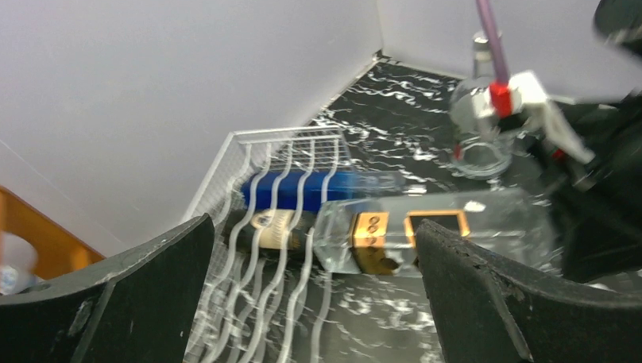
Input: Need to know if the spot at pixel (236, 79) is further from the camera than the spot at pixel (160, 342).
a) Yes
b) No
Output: a
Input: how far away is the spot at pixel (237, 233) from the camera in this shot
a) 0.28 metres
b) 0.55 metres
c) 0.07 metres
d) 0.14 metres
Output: b
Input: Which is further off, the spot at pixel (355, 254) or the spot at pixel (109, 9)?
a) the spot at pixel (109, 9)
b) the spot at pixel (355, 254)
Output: a
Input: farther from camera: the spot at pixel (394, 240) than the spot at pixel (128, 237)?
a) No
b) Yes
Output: a
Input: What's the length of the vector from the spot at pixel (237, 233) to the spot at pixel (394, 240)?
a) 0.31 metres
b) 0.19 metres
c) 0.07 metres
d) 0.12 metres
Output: a
